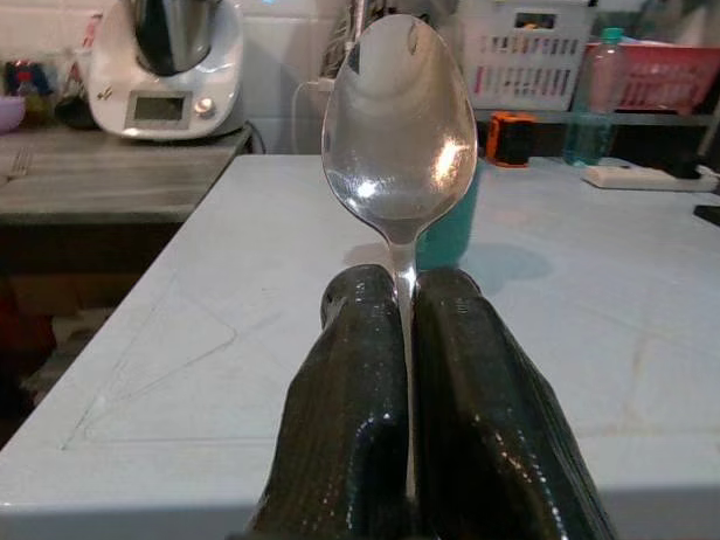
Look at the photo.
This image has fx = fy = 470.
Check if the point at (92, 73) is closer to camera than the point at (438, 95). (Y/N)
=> N
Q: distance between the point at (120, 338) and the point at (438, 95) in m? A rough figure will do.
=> 0.27
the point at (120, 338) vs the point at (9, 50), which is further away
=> point at (9, 50)
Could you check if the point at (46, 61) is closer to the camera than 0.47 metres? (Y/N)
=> N
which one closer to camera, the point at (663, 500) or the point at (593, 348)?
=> point at (663, 500)
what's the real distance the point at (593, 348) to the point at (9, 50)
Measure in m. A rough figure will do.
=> 1.32
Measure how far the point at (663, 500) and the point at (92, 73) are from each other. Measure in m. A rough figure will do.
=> 1.06
